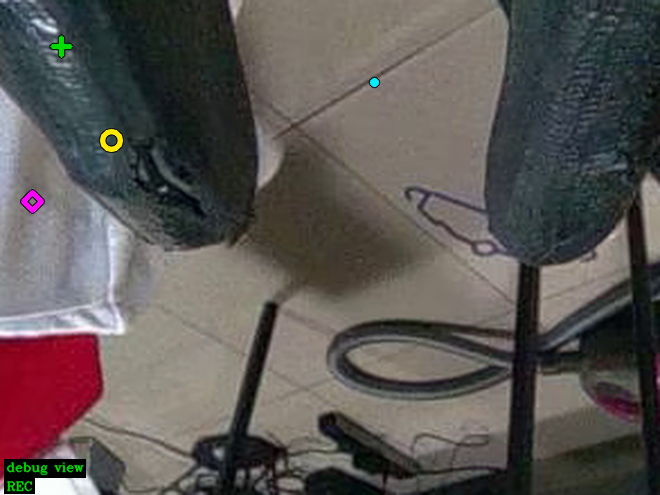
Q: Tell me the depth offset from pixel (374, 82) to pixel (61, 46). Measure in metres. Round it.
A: -1.13
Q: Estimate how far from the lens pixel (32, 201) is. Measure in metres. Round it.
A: 0.37
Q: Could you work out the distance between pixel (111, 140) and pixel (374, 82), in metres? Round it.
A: 1.14
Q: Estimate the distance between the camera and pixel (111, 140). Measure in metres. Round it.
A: 0.07
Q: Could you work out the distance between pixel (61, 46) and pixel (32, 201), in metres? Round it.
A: 0.32
